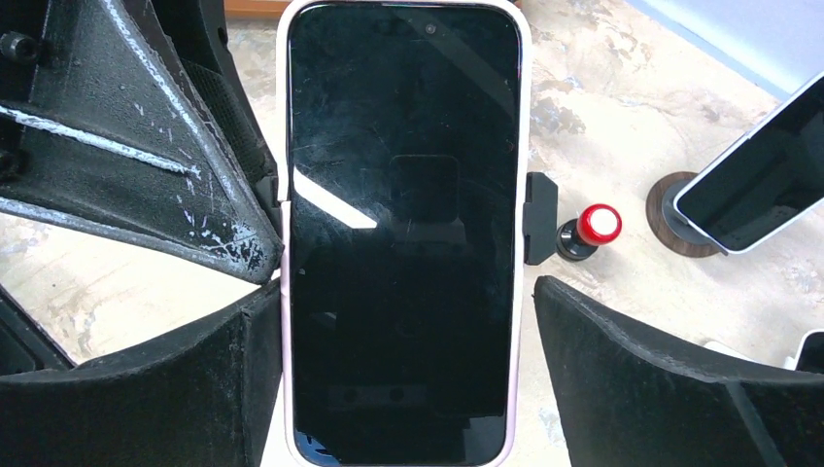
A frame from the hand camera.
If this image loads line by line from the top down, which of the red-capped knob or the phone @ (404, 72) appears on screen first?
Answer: the phone
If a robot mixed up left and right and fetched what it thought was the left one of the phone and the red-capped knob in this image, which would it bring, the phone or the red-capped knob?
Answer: the red-capped knob
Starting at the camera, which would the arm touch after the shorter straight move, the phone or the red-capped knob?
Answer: the phone
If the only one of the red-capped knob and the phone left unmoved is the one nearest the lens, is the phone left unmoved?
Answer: yes
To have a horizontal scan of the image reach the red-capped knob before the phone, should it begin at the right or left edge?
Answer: right
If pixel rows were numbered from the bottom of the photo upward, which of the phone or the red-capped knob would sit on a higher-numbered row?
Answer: the phone
